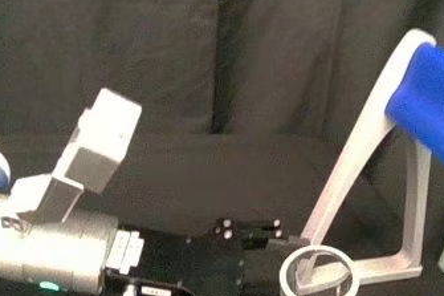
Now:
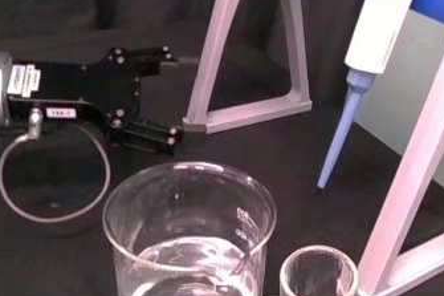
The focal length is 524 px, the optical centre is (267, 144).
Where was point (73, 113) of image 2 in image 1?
[168, 294]
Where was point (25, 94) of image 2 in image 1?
[124, 270]
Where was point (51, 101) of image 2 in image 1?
[147, 281]
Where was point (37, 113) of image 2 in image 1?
[132, 291]
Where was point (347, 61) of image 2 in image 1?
out of view
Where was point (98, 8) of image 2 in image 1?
[214, 112]
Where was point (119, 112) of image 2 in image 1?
out of view
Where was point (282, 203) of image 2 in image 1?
out of view
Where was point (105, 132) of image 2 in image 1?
out of view
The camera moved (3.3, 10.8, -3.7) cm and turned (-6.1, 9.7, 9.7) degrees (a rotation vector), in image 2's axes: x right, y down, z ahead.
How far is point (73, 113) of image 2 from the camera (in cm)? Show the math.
Same point in image 1: (168, 294)
Lens distortion: small
With the camera's turn undone = (168, 294) rotated by (6.1, -9.7, -9.7) degrees = (100, 263)
Shift in y = 263 − 113 = 150 px
Pixels from centre = 263 − 144 = 119 px
Depth = (focal length × move down − pixels from centre × move ahead) ÷ shift = (524 × 10.8 − 119 × (-3.7)) ÷ 150 = (5659.2 − (-440.3)) ÷ 150 = 6099.5 ÷ 150 = 40.7 cm
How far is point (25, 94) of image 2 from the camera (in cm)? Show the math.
Same point in image 1: (124, 270)
Lens distortion: small
With the camera's turn undone = (124, 270) rotated by (6.1, -9.7, -9.7) degrees = (48, 249)
Shift in y = 249 − 94 = 155 px
Pixels from centre = 249 − 144 = 105 px
Depth = (focal length × move down − pixels from centre × move ahead) ÷ shift = (524 × 10.8 − 105 × (-3.7)) ÷ 155 = (5659.2 − (-388.5)) ÷ 155 = 6047.7 ÷ 155 = 39.0 cm
